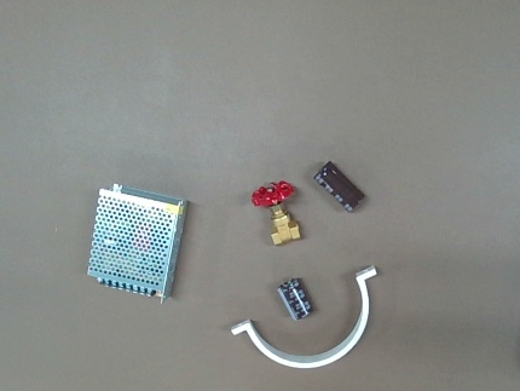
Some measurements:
Width of the perforated metal power supply located at [139, 224] please. (Unit: m) Tell me briefly.
Maybe 0.105 m.
